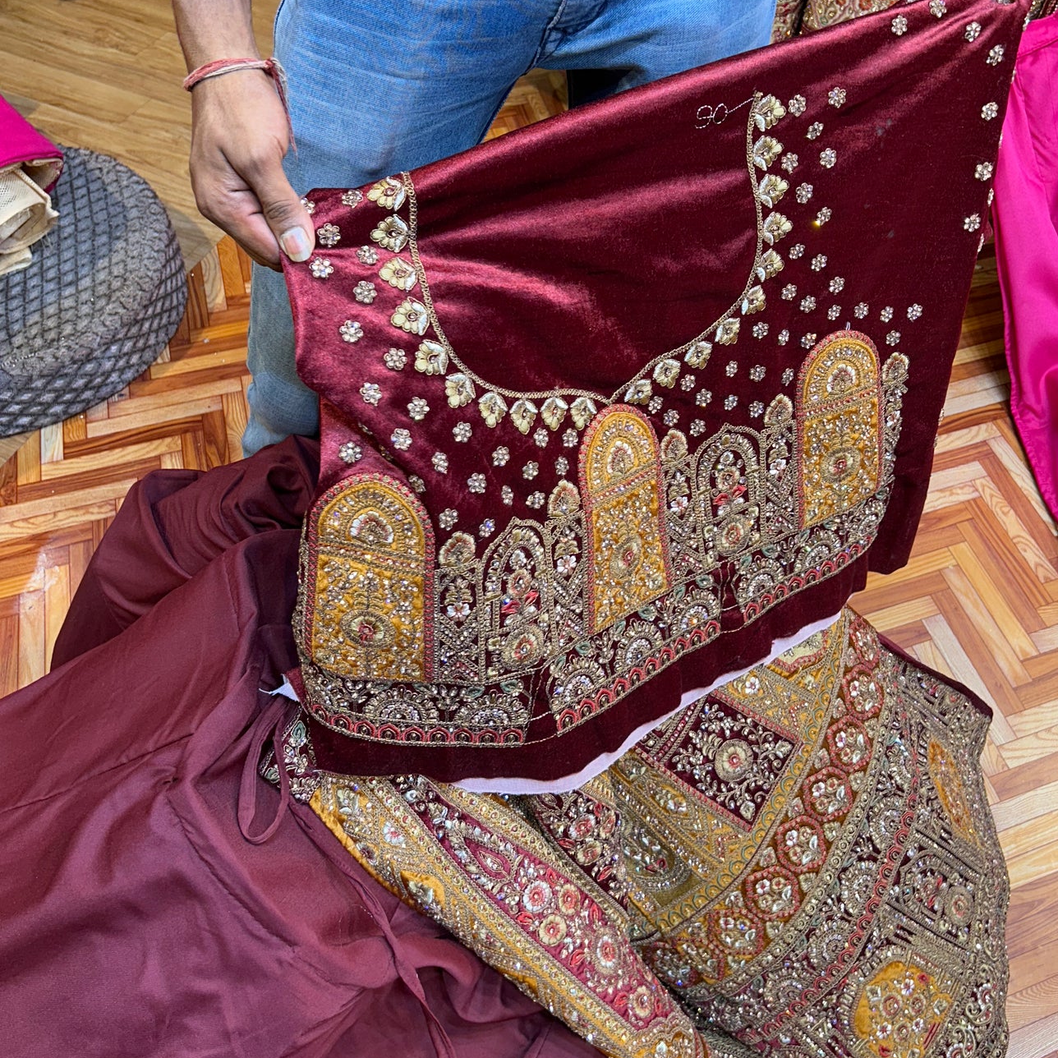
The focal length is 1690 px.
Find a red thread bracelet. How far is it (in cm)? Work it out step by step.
Location: (242, 65)
Endpoints: (192, 70), (287, 84)
Size in pixels = √((287 - 192)² + (84 - 70)²) = 96 px
Real size ≈ 5.5 cm
Distance from the camera = focal length × real size / size in pixels = 1690 × 5.5 / 96 = 96.8 cm
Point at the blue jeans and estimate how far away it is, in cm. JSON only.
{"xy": [500, 27], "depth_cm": 109.7}
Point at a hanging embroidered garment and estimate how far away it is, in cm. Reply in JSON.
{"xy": [637, 391], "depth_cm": 106.5}
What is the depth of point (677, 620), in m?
1.160
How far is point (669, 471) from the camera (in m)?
1.106
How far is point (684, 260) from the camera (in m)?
1.044
